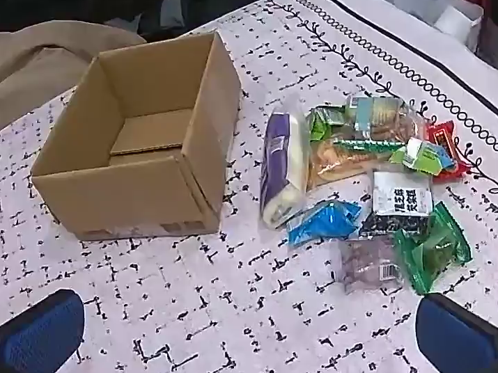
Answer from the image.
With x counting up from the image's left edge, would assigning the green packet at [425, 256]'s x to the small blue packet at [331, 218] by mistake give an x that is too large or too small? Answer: too large
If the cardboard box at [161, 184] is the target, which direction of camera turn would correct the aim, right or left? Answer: left
